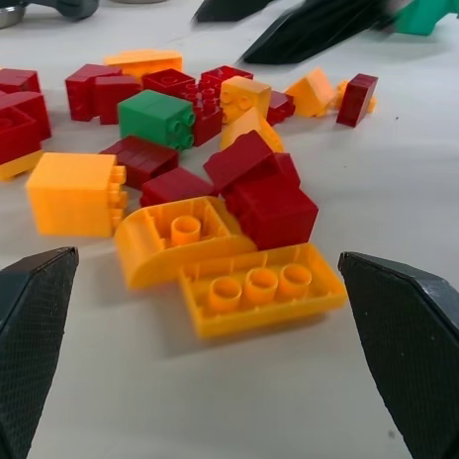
For the green block at <152, 116>, the width is 47 mm.
